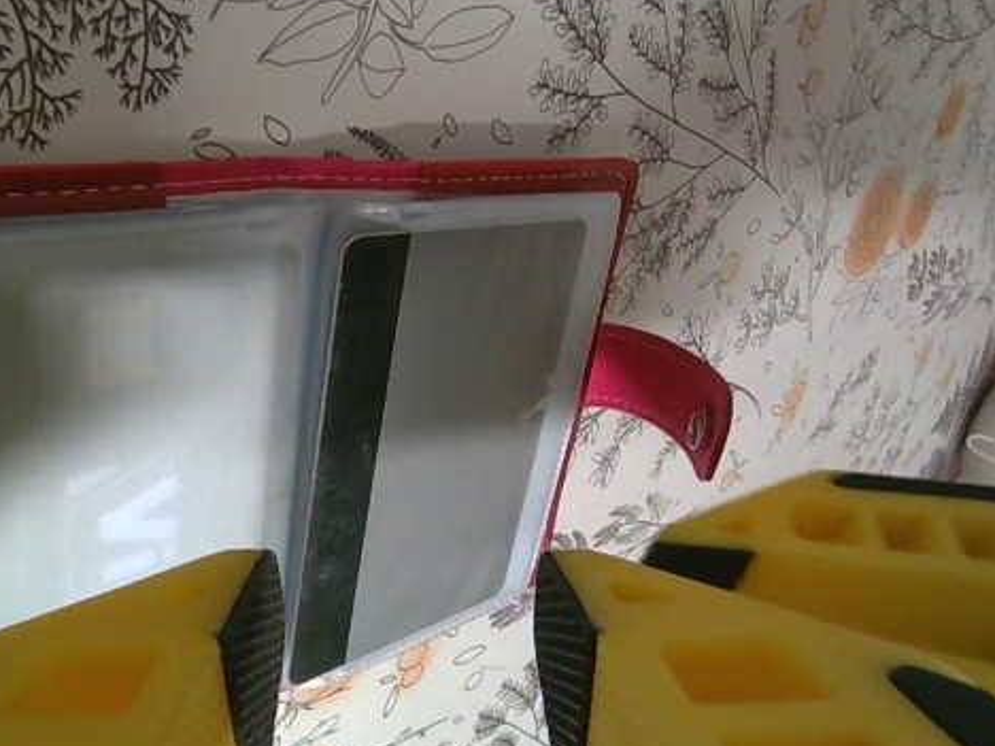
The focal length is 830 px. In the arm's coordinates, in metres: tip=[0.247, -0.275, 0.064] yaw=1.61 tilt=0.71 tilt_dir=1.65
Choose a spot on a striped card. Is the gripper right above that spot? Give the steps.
Striped card: pixel (451, 387)
Spot straight below the gripper: (230, 437)
Error right in the image ~ 0.042 m
Error up in the image ~ -0.008 m (measured in the arm's xy plane; from this camera angle, the point appears above the landing spot)
Image right, in the arm's axes = (cos(yaw), sin(yaw)) = (cos(1.61), sin(1.61)) = (-0.039, 0.999)
Image up, in the arm's axes = (-sin(yaw), cos(yaw)) = (-0.999, -0.039)
Move = error right * image right + error up * image up = 0.042 * (-0.039, 0.999) + (-0.008) * (-0.999, -0.039) = (0.006, 0.042) m
New position = tip + move = (0.247, -0.275) + (0.006, 0.042) = (0.253, -0.233) m
Length of the move = sqrt(0.006**2 + 0.042**2) = 0.042 m
Lined up (within 0.02 m)? 0.042 >= 0.02, so no
